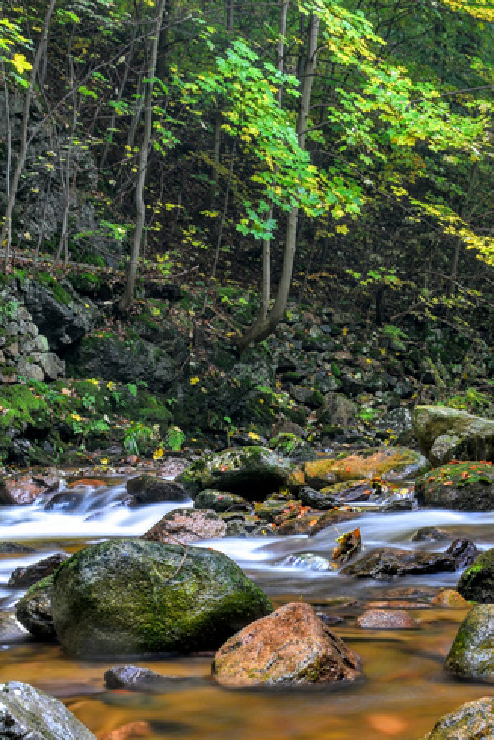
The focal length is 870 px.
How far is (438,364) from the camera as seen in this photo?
20.2m

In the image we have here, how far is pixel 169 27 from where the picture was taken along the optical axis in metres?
16.7

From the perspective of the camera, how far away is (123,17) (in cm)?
1761

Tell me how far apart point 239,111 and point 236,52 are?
0.91 meters

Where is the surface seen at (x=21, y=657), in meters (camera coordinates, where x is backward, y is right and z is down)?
(-5.69, -1.54, 1.95)

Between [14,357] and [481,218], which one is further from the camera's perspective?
[481,218]

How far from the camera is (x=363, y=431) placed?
676 inches

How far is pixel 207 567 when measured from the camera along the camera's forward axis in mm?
5885

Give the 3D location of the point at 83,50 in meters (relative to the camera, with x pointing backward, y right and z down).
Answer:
(-18.18, -3.08, -5.88)

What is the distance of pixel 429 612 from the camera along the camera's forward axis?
6695 mm

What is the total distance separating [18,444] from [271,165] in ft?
19.7

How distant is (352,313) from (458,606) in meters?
14.1

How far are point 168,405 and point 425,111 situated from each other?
6.44m

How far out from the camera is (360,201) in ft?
49.9

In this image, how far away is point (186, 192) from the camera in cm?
2024

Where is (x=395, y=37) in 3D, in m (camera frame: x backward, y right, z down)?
(-22.38, 3.52, -7.61)

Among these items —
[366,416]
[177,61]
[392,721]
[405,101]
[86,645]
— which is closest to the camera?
[392,721]

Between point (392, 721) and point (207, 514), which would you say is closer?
point (392, 721)

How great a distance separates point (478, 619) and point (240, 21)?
18.7m

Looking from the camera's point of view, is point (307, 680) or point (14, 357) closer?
point (307, 680)

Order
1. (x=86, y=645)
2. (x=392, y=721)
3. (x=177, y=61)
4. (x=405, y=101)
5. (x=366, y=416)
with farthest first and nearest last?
(x=177, y=61)
(x=366, y=416)
(x=405, y=101)
(x=86, y=645)
(x=392, y=721)

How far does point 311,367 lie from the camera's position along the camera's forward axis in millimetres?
18590

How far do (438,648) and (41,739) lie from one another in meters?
3.38
